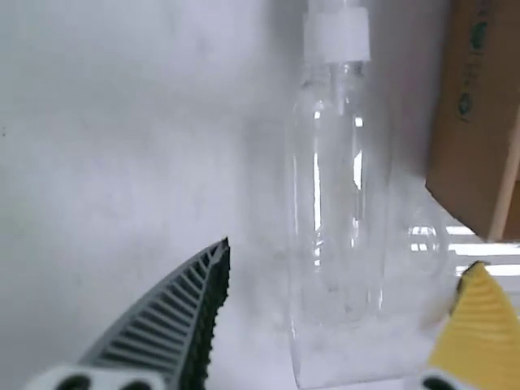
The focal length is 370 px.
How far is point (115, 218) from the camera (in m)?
0.176
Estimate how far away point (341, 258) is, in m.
0.184
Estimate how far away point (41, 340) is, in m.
0.200
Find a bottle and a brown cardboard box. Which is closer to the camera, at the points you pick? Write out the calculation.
Bottle: at (338, 134), depth ~ 16.3 cm
Brown cardboard box: at (474, 176), depth ~ 12.3 cm
Depths: 12.3 < 16.3
Closer: brown cardboard box
